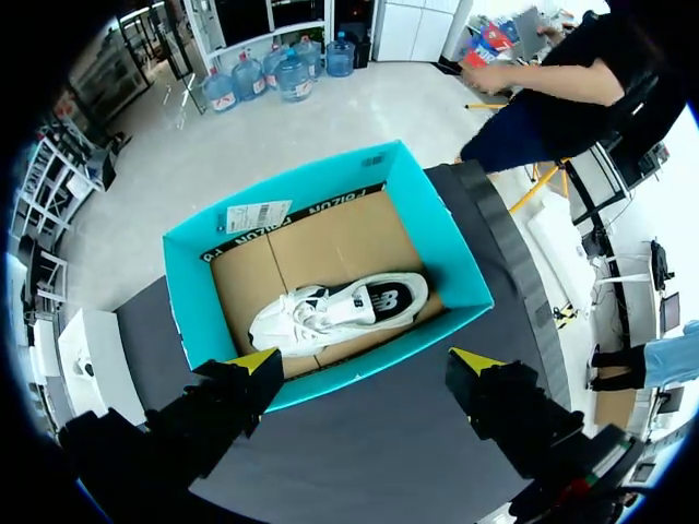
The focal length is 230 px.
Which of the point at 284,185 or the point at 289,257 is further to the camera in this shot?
the point at 289,257

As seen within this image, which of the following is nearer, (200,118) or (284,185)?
(284,185)

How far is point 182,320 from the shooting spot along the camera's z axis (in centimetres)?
23.7

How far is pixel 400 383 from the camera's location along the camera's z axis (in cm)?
37.9

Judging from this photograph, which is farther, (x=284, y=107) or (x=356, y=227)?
(x=284, y=107)

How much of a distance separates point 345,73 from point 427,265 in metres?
2.251

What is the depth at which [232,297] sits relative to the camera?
1.244 feet

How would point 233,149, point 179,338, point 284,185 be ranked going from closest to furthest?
point 284,185, point 179,338, point 233,149

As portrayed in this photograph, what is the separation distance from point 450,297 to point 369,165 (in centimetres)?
26.0

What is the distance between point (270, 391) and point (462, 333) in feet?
1.324

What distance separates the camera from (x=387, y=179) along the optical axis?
1.371 feet

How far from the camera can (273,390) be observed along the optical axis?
9.5cm

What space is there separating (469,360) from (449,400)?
1.231 ft

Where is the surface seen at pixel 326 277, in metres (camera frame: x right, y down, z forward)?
(-0.072, 0.016, 0.409)

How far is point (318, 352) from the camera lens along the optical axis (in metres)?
0.356

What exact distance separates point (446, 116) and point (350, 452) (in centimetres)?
224.7

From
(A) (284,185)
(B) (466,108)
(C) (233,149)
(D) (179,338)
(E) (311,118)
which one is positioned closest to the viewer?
(A) (284,185)

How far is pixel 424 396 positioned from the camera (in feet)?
1.232

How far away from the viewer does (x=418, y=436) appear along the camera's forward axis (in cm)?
35.4

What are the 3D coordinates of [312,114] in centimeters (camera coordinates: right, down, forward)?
(-41.7, -121.5, 147.2)

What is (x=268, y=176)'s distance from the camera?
131.0 cm

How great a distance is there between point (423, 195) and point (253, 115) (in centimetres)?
191.4

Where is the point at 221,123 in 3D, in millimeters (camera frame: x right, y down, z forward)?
(-1257, -1258, 1400)
